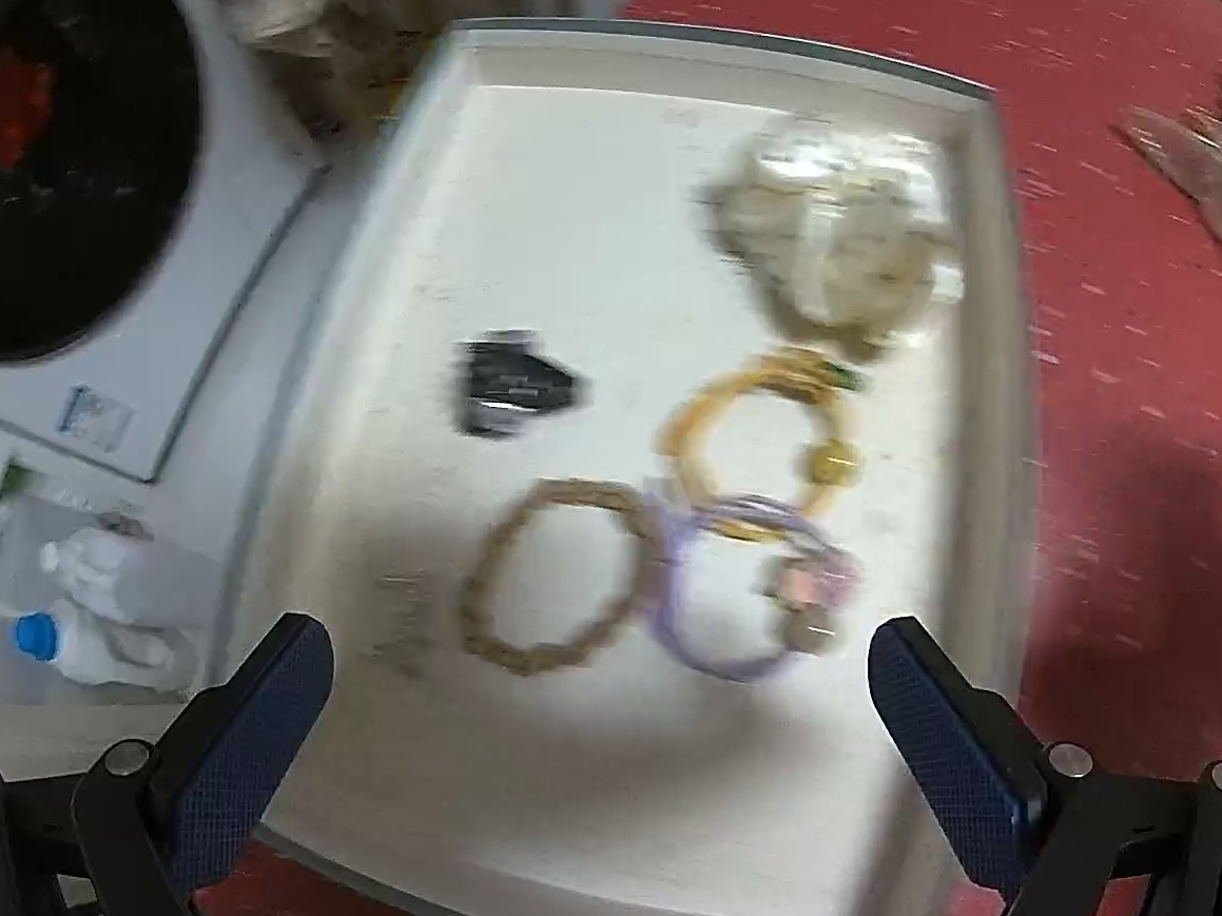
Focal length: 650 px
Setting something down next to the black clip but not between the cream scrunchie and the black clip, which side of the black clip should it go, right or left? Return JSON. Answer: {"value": "left"}
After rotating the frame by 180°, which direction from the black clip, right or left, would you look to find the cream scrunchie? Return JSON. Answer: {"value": "left"}
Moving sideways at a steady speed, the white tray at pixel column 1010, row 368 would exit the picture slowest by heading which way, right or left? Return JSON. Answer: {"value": "left"}
